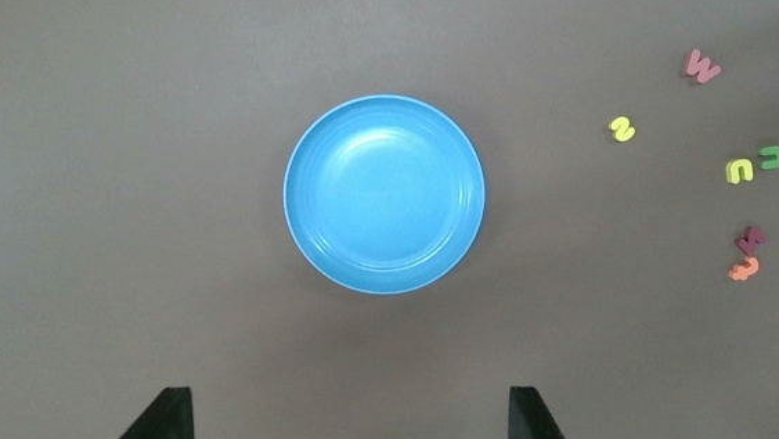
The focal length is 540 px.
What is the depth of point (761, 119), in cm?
55.2
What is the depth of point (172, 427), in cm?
13.5
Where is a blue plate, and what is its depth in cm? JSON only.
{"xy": [383, 183], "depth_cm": 54.3}
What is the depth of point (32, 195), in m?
0.539
